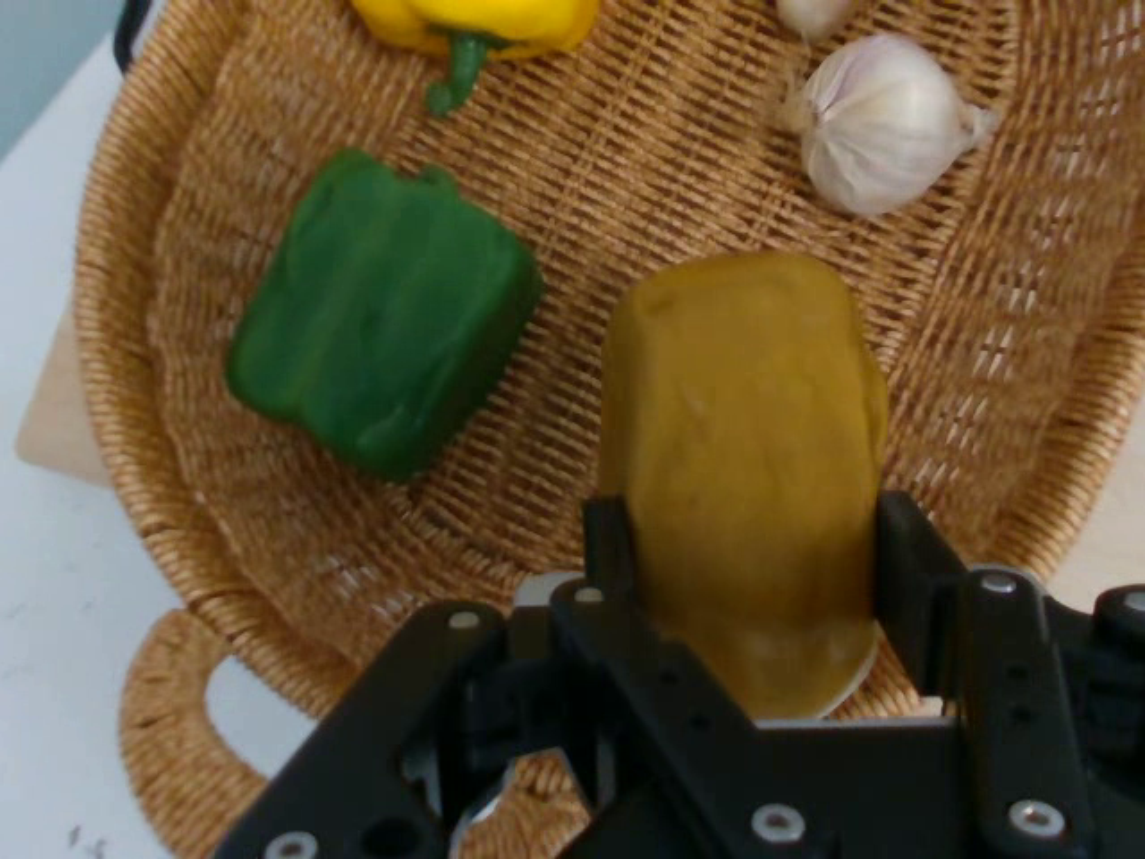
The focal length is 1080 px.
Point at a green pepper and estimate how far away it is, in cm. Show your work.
Location: (378, 314)
Opposite edges: (319, 441), (455, 185)
Size in pixels = √((455 - 319)² + (441 - 185)²) = 290 px
Actual size ≈ 7.5 cm
Distance from the camera = focal length × actual size / size in pixels = 1080 × 7.5 / 290 = 27.9 cm
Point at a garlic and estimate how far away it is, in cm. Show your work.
Location: (881, 117)
Opposite edges: (825, 58), (932, 183)
Size in pixels = √((932 - 825)² + (183 - 58)²) = 165 px
Actual size ≈ 4.7 cm
Distance from the camera = focal length × actual size / size in pixels = 1080 × 4.7 / 165 = 30.8 cm
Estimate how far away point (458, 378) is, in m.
0.287
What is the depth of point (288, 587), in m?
0.294
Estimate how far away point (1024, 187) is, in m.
0.326
